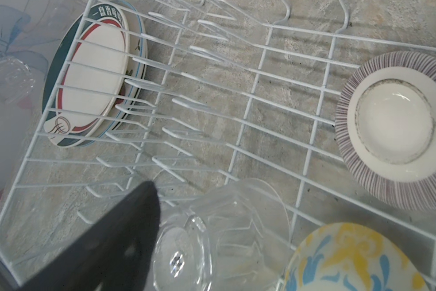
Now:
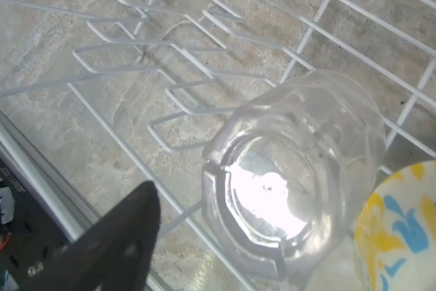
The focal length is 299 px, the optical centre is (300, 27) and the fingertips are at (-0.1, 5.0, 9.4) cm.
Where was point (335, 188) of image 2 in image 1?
[203, 250]
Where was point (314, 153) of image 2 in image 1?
[190, 229]
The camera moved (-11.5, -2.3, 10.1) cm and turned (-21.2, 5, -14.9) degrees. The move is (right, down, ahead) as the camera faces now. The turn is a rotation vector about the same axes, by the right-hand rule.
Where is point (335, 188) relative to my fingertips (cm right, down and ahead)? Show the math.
Same point in image 1: (203, 250)
Lens distortion: small
Without the rotation = (203, 250) rotated by (21.2, -5, 14.9) degrees = (157, 86)
Parallax in x = 157 - 335 = -178 px
Pixels from centre = 157 - 300 = -143 px
Depth = (focal length × move right - pixels from centre × move ahead) / parallax = (299 × (-11.5) - (-143) × 10.1) / (-178) = (-3438.5 - (-1444.3)) / (-178) = -1994.2 / (-178) = 11.2 cm
Right of the camera ≈ 1.3 cm
Down from the camera ≈ 5.6 cm
From the fingertips = (right, down, depth) - fingertips = (1.3, 5.6, 11.2) - (-0.1, 5.0, 9.4) = (1.4, 0.6, 1.8) cm
Between the fingers? maybe
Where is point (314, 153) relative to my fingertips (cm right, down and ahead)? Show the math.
Same point in image 1: (190, 229)
Lens distortion: small
Without the rotation = (190, 229) rotated by (21.2, -5, 14.9) degrees = (147, 68)
Parallax in x = 147 - 314 = -167 px
Pixels from centre = 147 - 300 = -153 px
Depth = (focal length × move right - pixels from centre × move ahead) / parallax = (299 × (-11.5) - (-153) × 10.1) / (-167) = (-3438.5 - (-1545.3)) / (-167) = -1893.2 / (-167) = 11.3 cm
Right of the camera ≈ 0.5 cm
Down from the camera ≈ 4.5 cm
From the fingertips = (right, down, depth) - fingertips = (0.5, 4.5, 11.3) - (-0.1, 5.0, 9.4) = (0.6, -0.5, 1.9) cm
Between the fingers? no
